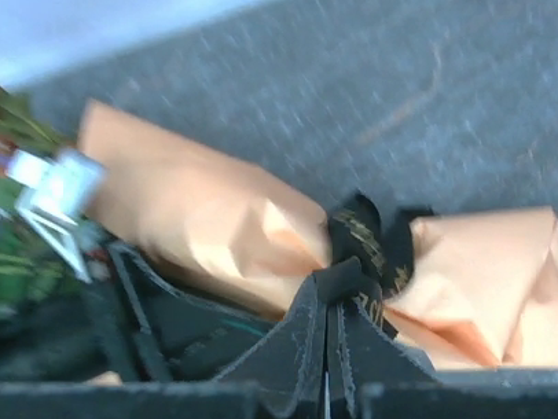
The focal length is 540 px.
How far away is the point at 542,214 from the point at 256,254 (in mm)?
193

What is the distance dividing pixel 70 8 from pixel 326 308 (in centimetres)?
50.3

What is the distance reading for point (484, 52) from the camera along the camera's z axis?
1.399 feet

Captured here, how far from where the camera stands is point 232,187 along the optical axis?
14.09 inches

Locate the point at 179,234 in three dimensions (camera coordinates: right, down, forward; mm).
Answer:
(-65, 16, 367)

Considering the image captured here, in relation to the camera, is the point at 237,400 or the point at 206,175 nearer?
the point at 237,400

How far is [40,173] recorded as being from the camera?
1.074ft

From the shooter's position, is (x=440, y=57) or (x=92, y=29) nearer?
(x=440, y=57)

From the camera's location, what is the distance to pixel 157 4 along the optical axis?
21.13 inches

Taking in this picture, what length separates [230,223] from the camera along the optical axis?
35.5 centimetres

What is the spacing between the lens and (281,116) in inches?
18.45

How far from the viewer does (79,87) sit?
0.55 meters

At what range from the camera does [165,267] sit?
0.38m

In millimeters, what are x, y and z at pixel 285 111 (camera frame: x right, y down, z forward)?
(6, -85, 469)

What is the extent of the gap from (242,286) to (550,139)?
0.26m

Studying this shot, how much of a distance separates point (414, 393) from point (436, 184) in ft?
1.29

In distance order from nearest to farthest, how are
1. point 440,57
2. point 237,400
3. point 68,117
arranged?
1. point 237,400
2. point 440,57
3. point 68,117

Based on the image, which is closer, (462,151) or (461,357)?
(461,357)

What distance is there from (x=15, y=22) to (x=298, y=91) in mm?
281

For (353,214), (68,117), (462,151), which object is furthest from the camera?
(68,117)

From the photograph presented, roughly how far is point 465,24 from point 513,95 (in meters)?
0.08

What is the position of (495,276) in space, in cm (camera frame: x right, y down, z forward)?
(13.7, 4.3, 32.6)

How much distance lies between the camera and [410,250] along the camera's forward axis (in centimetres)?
34.6
